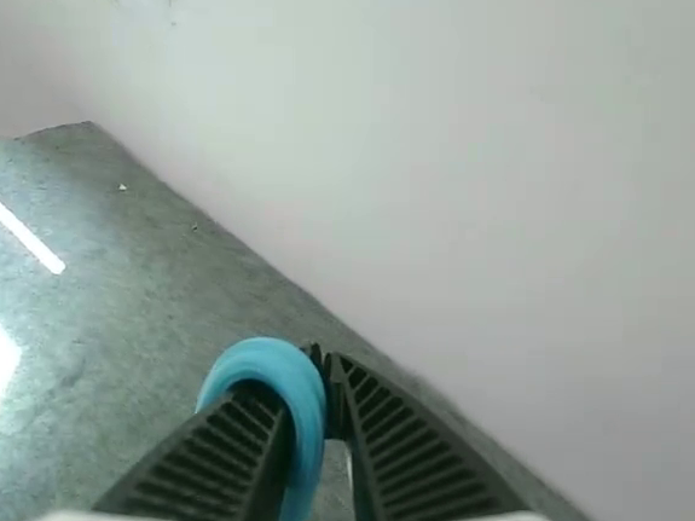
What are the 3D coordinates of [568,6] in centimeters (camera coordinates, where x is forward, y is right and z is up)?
(32.9, 13.5, 15.4)

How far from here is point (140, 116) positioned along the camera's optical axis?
625 mm

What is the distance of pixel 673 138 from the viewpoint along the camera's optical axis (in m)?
0.322

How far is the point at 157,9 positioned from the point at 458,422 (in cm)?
49.2

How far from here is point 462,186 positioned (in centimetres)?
41.9

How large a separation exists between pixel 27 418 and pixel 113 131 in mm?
382

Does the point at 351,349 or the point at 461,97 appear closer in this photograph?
the point at 461,97

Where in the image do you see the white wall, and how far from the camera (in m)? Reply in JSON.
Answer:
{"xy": [473, 150], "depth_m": 0.402}

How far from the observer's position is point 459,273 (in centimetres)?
45.2

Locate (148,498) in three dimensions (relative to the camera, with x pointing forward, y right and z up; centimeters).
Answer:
(8.2, -2.9, -3.5)

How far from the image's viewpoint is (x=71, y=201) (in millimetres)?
566

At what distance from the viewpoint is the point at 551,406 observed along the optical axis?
1.480 ft

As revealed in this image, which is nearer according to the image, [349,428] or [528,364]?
[349,428]

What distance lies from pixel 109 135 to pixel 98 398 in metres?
0.358

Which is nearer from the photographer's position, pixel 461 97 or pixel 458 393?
pixel 461 97

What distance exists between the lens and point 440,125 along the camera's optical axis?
410mm

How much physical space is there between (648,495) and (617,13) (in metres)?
0.361

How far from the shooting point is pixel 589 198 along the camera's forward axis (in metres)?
0.365
